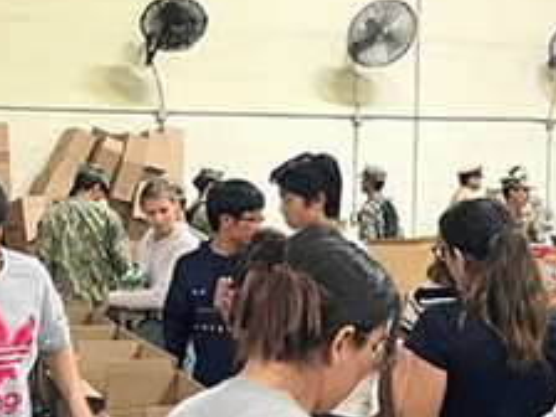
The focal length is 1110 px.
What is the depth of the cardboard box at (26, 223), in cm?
727.0
